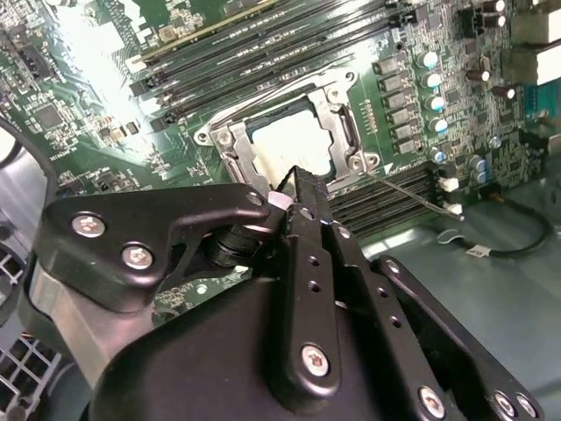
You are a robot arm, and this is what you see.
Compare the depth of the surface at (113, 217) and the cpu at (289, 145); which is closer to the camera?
The closer one is the surface at (113, 217).

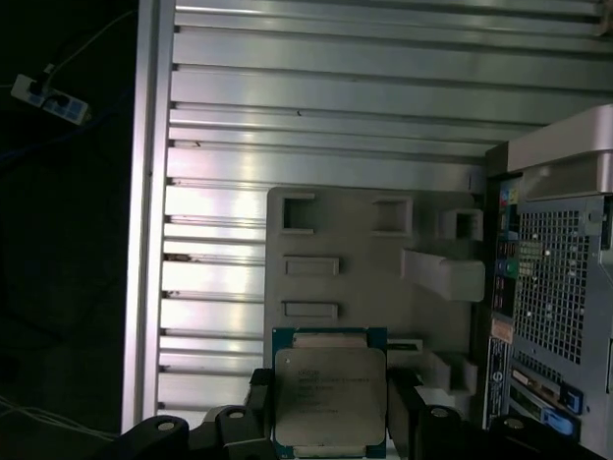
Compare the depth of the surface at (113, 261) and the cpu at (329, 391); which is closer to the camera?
The closer one is the cpu at (329, 391).

